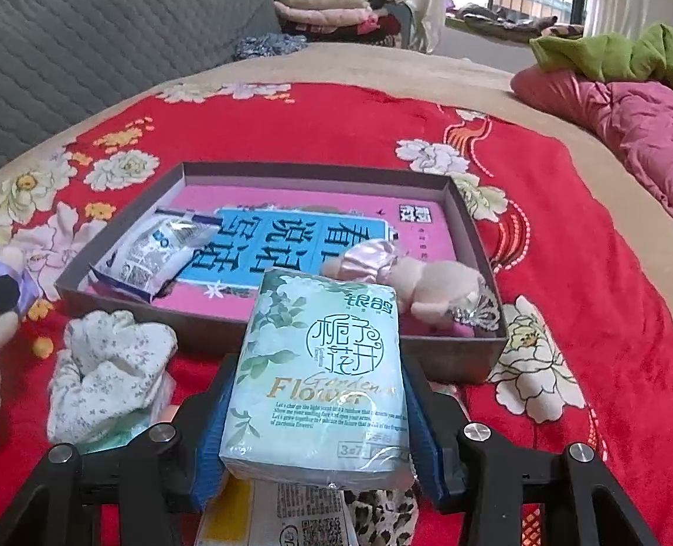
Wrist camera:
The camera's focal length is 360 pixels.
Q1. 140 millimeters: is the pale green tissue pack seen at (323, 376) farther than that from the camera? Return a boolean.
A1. false

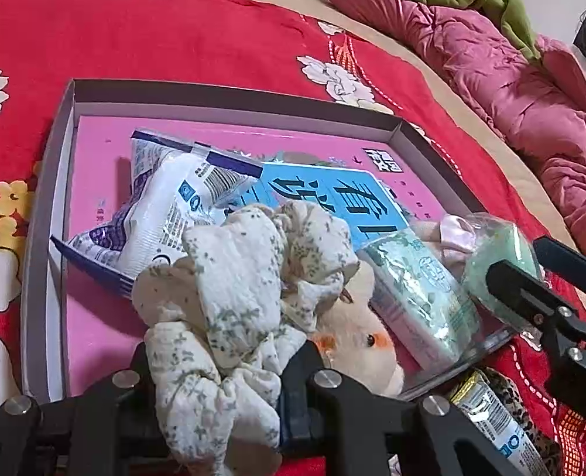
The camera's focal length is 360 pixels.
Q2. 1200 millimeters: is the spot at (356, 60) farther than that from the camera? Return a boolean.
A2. false

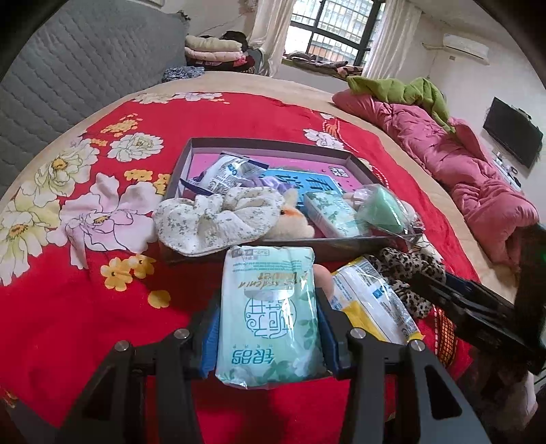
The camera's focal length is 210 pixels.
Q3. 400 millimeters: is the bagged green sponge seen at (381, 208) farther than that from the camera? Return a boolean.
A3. false

